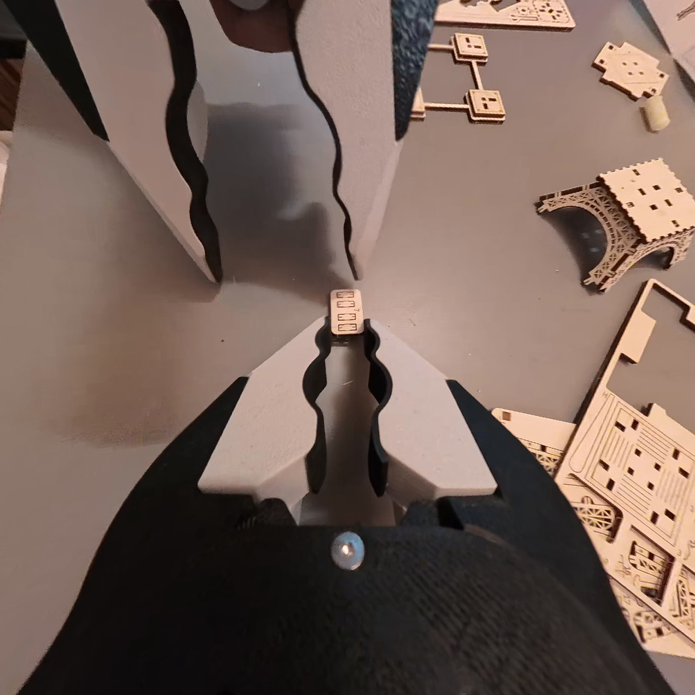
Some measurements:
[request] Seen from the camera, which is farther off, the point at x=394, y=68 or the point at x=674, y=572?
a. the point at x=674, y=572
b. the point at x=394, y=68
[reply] a
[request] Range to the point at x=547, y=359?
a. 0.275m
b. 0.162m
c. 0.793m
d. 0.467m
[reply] b
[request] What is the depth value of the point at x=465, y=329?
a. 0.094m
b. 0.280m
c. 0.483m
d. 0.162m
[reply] d
